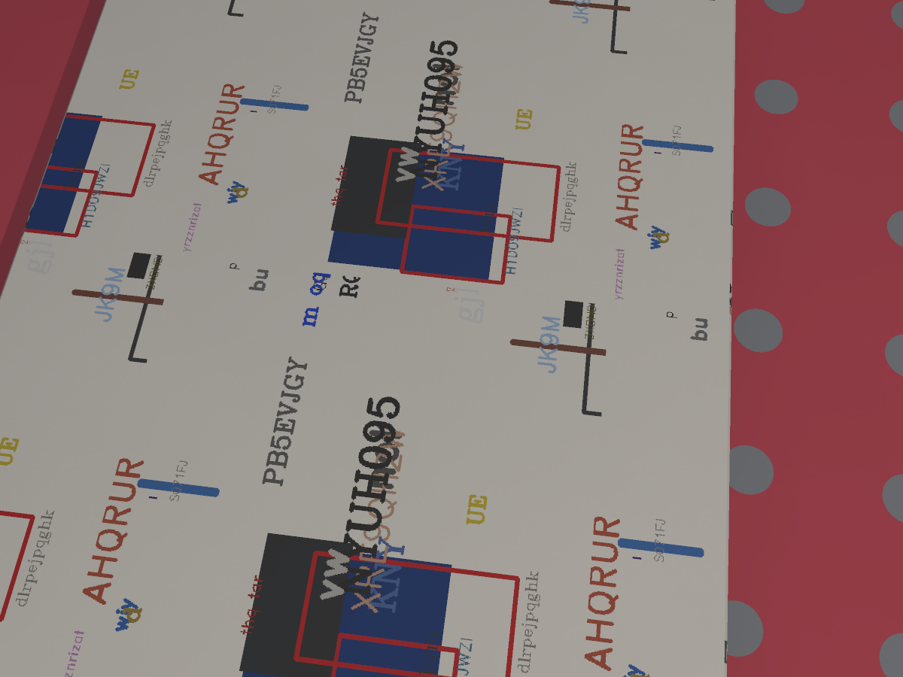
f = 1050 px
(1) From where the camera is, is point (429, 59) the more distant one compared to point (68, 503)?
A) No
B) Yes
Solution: B)
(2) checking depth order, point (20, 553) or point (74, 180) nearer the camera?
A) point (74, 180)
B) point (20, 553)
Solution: B)
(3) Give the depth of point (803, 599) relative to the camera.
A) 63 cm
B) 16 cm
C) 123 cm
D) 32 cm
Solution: D)
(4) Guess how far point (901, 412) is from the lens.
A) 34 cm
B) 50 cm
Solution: A)
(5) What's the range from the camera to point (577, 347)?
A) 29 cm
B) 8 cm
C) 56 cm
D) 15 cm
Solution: A)
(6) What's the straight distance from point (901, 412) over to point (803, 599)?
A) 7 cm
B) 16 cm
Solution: A)
